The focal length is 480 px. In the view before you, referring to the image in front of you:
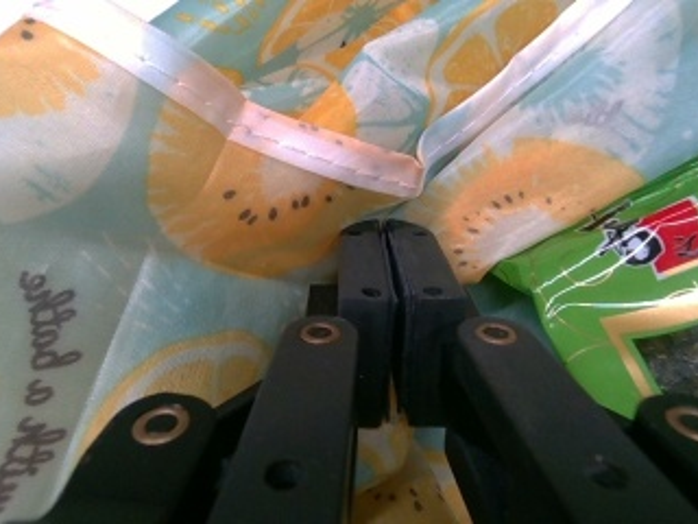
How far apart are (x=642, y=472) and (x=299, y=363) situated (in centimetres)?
4.2

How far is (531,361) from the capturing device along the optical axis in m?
0.07

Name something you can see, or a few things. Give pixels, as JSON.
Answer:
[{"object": "packet", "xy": [672, 284]}, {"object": "bag", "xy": [107, 219]}]

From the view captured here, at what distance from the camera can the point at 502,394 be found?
0.194ft

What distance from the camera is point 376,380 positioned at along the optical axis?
8.0 centimetres

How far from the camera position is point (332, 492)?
4.7 cm

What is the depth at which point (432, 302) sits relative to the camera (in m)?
0.08

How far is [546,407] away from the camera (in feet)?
0.18

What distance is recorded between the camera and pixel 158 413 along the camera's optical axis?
0.203ft

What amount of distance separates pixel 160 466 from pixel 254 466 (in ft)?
0.04

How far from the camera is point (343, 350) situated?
0.07 m

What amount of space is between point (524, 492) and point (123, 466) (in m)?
0.04

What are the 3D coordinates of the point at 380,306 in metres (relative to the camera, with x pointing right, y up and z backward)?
(0.005, -0.007, -0.079)

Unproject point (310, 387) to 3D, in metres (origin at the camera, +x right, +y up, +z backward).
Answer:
(-0.005, -0.016, -0.061)
